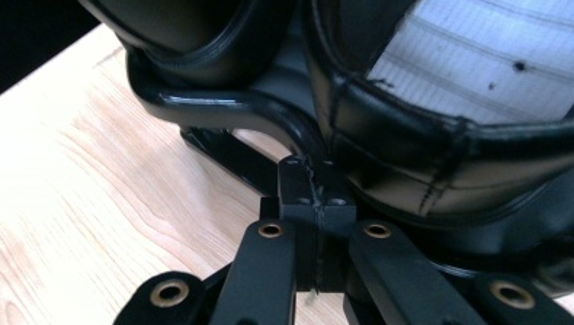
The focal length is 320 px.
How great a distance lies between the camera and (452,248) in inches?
3.66

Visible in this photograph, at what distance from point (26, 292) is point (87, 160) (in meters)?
0.124

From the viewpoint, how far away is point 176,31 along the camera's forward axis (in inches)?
5.43

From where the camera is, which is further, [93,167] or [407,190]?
[93,167]

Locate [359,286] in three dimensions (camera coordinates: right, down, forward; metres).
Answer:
(0.017, 0.029, 0.073)

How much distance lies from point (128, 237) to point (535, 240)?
0.881ft

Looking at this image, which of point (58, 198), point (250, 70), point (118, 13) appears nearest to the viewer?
point (118, 13)

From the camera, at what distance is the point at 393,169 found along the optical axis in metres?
0.073

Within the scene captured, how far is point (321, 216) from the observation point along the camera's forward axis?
0.259ft

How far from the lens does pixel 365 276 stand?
0.065 m

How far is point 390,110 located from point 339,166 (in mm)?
35

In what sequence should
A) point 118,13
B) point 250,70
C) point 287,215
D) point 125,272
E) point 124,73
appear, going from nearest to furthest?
point 287,215
point 118,13
point 250,70
point 125,272
point 124,73

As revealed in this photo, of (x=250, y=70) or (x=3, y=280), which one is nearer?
(x=250, y=70)

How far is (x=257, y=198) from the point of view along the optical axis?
0.853ft

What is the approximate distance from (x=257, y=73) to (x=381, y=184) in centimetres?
11.1

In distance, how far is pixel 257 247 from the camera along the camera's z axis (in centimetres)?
6.7

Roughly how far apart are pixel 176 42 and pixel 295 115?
65 millimetres

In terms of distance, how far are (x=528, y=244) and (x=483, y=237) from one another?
0.011 metres

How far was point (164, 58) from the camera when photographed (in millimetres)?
157

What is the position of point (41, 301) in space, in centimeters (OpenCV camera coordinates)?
(-19.5, 11.0, 24.4)

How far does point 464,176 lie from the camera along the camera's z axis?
0.063 meters

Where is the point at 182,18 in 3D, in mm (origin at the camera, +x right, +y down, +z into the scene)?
(-45, -62, 133)

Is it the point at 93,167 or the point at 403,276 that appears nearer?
the point at 403,276
